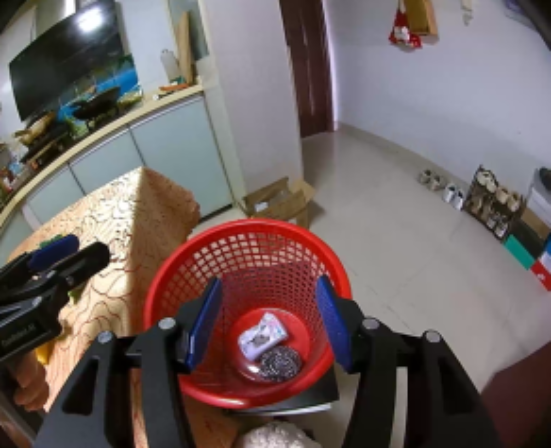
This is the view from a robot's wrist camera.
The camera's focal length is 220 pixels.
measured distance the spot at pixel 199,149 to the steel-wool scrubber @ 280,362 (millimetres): 1040
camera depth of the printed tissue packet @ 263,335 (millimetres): 293
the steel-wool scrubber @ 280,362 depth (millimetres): 260
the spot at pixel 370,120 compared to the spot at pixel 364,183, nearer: spot at pixel 364,183
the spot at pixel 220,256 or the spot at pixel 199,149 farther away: spot at pixel 199,149
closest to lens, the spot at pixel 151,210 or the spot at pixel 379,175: spot at pixel 151,210
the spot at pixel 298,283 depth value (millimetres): 293
